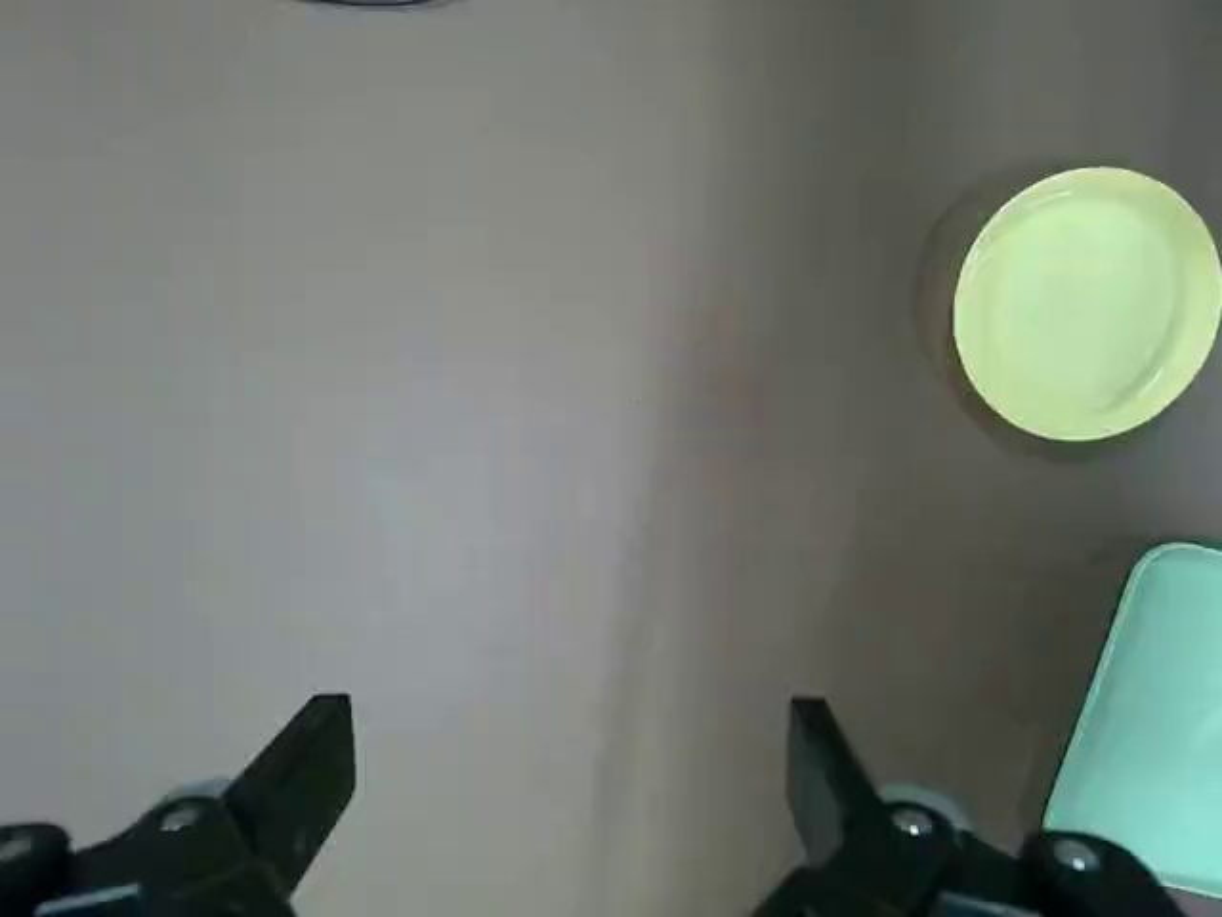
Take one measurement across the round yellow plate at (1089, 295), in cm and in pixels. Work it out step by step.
Actual size: about 18.5 cm
Edges: (988, 404), (1186, 205)
Size in the image = sqrt((1186 - 988)^2 + (404 - 205)^2) = 281 px
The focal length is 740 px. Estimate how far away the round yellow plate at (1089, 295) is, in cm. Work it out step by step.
Distance = focal length * actual size / size in the image = 740 * 18.5 / 281 = 48.7 cm
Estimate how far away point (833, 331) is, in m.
0.530
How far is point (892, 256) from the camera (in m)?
0.522
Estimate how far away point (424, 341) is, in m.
0.531
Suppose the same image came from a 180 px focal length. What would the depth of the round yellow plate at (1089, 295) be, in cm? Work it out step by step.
Distance = focal length * actual size / size in the image = 180 * 18.5 / 281 = 11.9 cm
